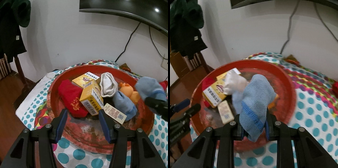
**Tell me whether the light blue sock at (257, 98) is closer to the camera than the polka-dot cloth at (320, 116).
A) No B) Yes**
B)

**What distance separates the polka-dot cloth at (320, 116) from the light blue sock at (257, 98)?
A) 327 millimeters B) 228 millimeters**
B)

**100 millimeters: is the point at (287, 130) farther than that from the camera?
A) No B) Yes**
A)

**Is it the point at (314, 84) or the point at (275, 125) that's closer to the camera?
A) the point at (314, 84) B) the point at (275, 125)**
B)

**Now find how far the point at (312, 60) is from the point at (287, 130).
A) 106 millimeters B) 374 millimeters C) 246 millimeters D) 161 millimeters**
B)

